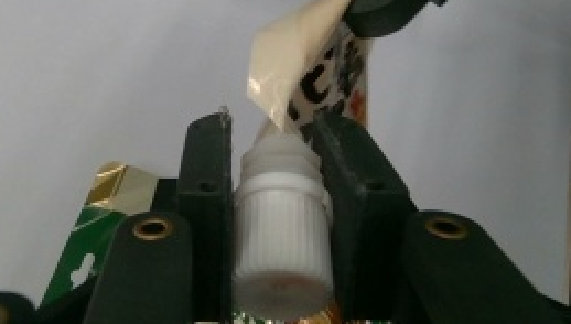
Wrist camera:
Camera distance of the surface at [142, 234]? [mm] Maybe 68 millimeters.
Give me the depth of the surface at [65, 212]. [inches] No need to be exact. Around 10 inches.
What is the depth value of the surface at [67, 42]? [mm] It's roughly 319 millimeters from the lens.
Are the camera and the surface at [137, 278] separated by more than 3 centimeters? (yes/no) yes
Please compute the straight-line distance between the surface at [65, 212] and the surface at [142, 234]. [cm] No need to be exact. Best guess: 22 centimeters.
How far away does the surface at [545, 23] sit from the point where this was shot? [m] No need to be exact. 0.34 meters, roughly.
